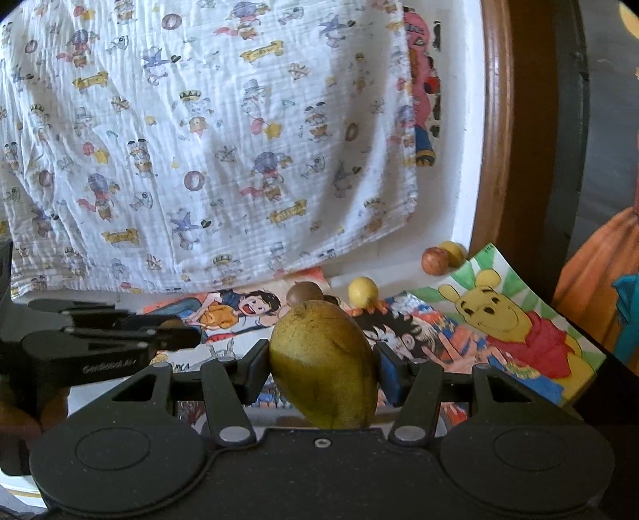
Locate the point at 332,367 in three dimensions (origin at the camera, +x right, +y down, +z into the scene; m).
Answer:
(0.004, 0.035, 0.112)

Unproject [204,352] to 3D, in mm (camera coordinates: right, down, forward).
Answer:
(-183, 119, 431)

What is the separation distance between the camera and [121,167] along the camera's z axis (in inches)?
15.32

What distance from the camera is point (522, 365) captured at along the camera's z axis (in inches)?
13.19

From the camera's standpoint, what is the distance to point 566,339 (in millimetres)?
415

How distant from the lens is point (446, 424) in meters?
0.291

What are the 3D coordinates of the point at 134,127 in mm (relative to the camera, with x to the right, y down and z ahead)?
(-303, -239, 369)

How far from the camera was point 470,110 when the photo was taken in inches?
21.78

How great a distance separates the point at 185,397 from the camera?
0.285ft

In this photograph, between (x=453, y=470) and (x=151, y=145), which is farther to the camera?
(x=151, y=145)

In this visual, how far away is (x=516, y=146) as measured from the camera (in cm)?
49.1

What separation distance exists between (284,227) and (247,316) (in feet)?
0.563

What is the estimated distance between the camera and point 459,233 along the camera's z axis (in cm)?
69.3

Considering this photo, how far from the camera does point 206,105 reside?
393mm

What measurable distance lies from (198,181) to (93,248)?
24.2 centimetres

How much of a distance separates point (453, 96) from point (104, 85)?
0.700 metres

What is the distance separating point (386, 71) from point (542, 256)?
62.1 cm

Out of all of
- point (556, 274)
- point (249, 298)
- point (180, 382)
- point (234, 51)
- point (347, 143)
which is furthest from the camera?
point (556, 274)

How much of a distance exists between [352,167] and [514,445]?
0.551 meters

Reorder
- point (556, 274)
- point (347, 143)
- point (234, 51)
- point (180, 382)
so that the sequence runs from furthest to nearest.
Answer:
point (556, 274)
point (347, 143)
point (234, 51)
point (180, 382)

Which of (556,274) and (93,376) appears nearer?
(93,376)

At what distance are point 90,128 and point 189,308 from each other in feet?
1.260

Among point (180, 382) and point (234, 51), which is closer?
point (180, 382)
